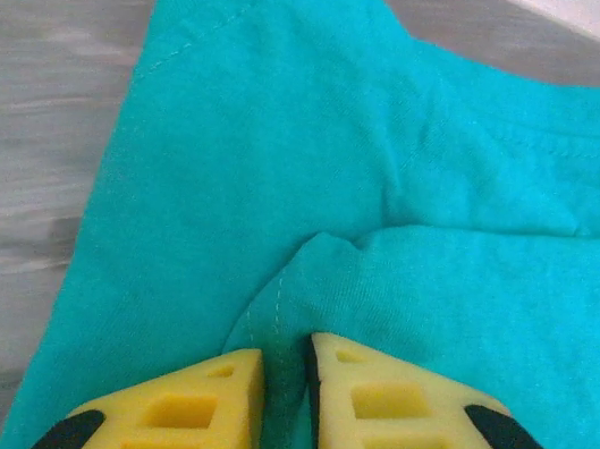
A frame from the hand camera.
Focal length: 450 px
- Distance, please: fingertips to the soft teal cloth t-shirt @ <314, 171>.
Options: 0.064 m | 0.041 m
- 0.041 m
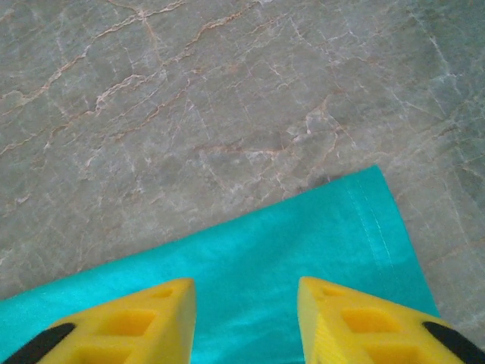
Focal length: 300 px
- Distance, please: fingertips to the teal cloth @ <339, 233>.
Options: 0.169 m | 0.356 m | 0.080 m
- 0.080 m
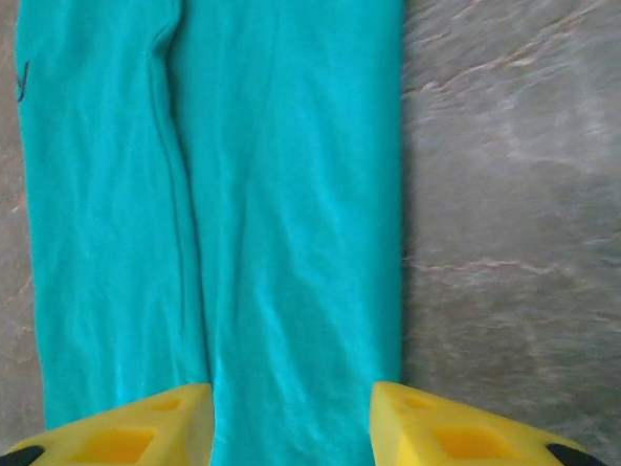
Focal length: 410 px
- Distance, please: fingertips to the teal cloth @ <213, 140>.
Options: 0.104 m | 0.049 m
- 0.104 m
